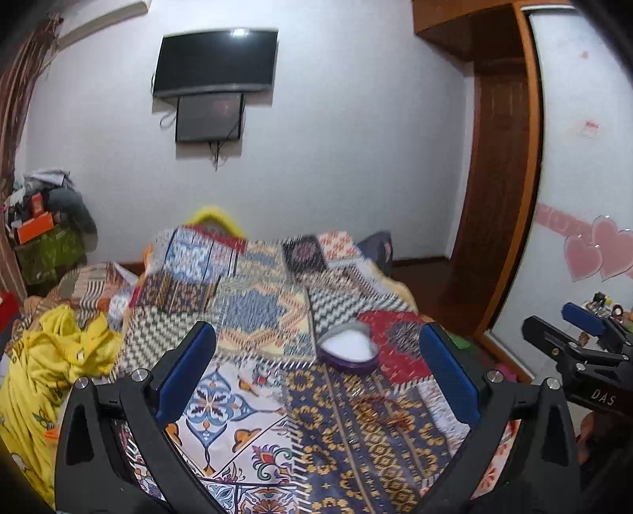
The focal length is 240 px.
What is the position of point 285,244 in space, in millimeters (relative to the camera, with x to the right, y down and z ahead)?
(-127, -43, 959)

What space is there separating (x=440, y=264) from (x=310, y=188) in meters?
1.475

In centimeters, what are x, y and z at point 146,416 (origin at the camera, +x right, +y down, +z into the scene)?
(-4.9, 4.7, 4.5)

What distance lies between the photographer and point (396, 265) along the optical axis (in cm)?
205.5

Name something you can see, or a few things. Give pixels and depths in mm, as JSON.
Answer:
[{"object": "patchwork bedspread", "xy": [237, 395], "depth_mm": 259}, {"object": "wooden door", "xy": [499, 198], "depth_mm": 1493}, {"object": "TV", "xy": [216, 63], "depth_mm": 982}, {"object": "purple heart-shaped box", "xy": [348, 350], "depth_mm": 371}]

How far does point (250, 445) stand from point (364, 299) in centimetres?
46.2

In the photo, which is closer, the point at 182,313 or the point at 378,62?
the point at 182,313

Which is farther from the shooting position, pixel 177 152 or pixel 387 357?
pixel 177 152

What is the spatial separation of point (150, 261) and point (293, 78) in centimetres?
131.2

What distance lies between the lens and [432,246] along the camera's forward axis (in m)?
2.115

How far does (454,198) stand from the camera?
1.968 metres

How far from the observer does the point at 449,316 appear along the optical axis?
1449 mm

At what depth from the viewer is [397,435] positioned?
22.2cm

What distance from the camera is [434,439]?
20.7 centimetres

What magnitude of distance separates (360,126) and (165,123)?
126.1 centimetres

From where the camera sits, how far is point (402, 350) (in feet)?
1.246

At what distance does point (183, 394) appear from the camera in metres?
0.072
